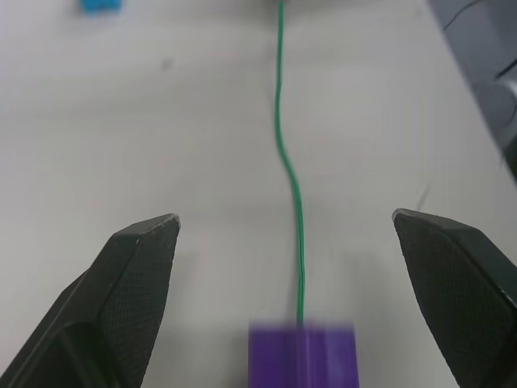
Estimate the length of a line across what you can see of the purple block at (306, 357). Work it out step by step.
Actual size ~ 3.0 cm
Edges: (249, 357), (355, 357)
Size in the image = 355 - 249 = 106 px
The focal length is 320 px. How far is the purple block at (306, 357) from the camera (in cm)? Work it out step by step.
Depth = focal length * actual size / size in the image = 320 * 3.0 / 106 = 9.1 cm
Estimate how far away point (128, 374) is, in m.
0.062
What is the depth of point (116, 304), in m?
0.060
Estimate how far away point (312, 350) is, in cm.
8.6
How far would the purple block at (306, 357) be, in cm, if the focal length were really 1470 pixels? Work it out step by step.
Depth = focal length * actual size / size in the image = 1470 * 3.0 / 106 = 41.6 cm
